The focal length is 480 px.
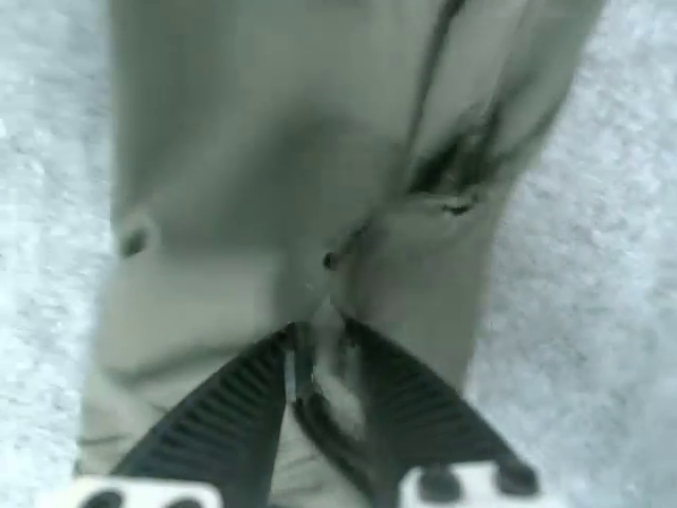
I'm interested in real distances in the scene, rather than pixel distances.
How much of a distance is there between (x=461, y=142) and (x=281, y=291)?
0.071m

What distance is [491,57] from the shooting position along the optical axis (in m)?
0.126

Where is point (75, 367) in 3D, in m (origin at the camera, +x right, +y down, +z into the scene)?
(-0.100, 0.043, 0.183)

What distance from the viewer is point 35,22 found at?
0.470 ft

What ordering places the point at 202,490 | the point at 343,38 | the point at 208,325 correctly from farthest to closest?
1. the point at 208,325
2. the point at 343,38
3. the point at 202,490

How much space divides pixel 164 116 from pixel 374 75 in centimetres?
6.2

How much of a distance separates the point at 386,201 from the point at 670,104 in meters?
0.086

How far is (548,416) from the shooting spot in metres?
0.174

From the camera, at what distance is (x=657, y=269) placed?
0.153 m

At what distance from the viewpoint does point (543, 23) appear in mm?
125

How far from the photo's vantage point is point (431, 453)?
83 millimetres

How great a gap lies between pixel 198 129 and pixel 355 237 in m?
0.057

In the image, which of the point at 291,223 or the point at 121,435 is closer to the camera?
the point at 291,223

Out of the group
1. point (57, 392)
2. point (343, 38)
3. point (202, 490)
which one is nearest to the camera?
point (202, 490)

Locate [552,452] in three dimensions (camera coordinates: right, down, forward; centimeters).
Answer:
(8.1, 7.4, 17.9)

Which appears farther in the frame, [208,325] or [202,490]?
[208,325]

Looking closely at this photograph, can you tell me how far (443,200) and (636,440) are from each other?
11.9 cm

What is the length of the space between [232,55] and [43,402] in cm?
15.5

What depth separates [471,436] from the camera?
0.086 metres

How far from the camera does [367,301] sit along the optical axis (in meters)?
0.155

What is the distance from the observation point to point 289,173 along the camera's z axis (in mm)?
144

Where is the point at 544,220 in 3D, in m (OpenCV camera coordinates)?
(0.066, -0.011, 0.151)

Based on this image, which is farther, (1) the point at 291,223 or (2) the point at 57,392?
(2) the point at 57,392
